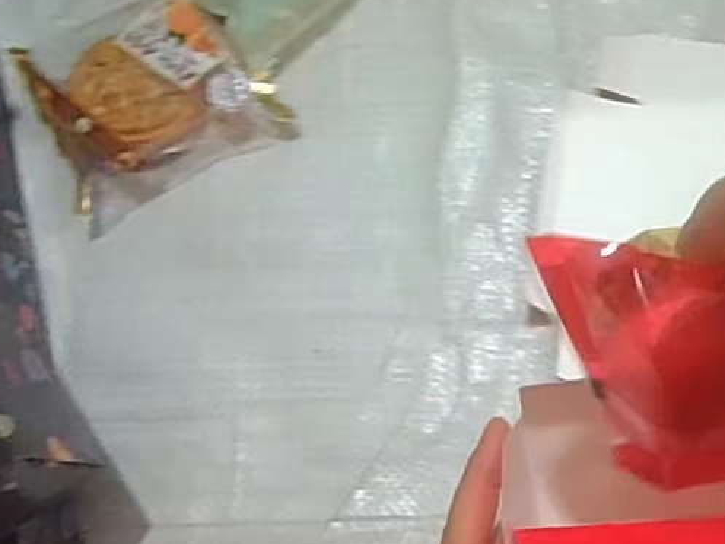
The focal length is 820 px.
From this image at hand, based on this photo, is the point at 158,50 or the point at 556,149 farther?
the point at 158,50

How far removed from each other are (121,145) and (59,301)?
3.56 inches

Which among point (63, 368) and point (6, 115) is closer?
point (63, 368)

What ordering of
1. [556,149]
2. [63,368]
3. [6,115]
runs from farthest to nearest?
[6,115] > [63,368] > [556,149]

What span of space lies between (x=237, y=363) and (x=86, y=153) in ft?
0.45

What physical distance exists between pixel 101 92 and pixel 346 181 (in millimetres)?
133

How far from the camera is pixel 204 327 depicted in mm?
468

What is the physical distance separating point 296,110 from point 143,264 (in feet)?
0.39

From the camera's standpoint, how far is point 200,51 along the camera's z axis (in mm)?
478

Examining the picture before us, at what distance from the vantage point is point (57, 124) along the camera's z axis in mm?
484

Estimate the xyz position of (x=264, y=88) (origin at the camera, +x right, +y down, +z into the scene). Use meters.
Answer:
(-0.049, -0.100, 0.485)

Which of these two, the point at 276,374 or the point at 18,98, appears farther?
the point at 18,98

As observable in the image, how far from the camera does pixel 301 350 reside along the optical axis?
1.484 ft

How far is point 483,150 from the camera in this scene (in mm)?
456

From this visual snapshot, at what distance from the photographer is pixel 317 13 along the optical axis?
1.604 feet

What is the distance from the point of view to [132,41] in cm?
48.5

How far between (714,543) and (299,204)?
0.997 feet

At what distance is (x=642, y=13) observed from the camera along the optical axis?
45.8cm

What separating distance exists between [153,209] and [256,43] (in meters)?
0.11

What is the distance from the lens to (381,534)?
0.41 metres

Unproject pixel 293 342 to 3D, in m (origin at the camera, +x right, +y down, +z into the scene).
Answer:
(-0.033, 0.038, 0.455)

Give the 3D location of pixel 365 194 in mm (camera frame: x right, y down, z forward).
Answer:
(5, -42, 471)

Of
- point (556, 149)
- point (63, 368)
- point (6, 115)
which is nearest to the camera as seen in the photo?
point (556, 149)
